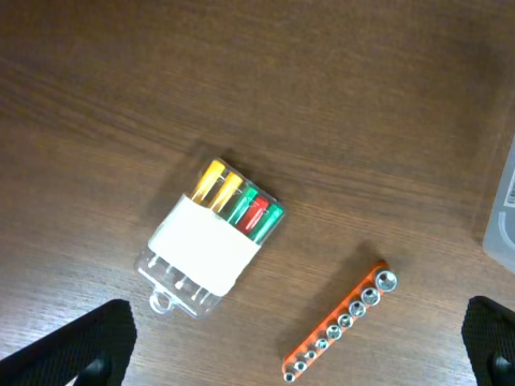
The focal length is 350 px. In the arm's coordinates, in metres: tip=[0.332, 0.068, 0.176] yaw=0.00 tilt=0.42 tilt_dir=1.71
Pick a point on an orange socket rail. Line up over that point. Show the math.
Orange socket rail: pixel (304, 355)
Going straight down, the gripper lands at: (315, 226)
Error right in the picture ≈ -0.007 m
Error up in the picture ≈ -0.101 m
Picture right, in the arm's axes = (cos(yaw), sin(yaw)) = (cos(0.00), sin(0.00)) = (1.000, 0.000)
Picture up, in the arm's axes = (-sin(yaw), cos(yaw)) = (0.000, 1.000)
Move = error right × picture right + error up × picture up = -0.007 × (1.000, 0.000) + (-0.101) × (0.000, 1.000) = (-0.007, -0.101) m
Goal = tip + move = (0.332, 0.068) + (-0.007, -0.101) = (0.325, -0.033) m
Length of the move = √((-0.007)² + (-0.101)²) = 0.101 m
Lined up before the move (within 0.02 m)? 0.101 ≥ 0.02, so no
